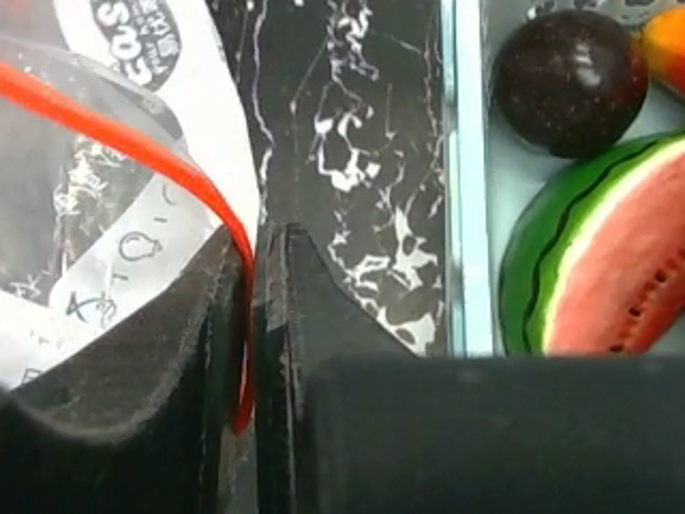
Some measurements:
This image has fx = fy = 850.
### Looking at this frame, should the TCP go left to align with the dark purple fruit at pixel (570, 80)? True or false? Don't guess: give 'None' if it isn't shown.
false

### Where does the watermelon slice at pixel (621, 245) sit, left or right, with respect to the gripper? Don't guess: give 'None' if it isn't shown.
right

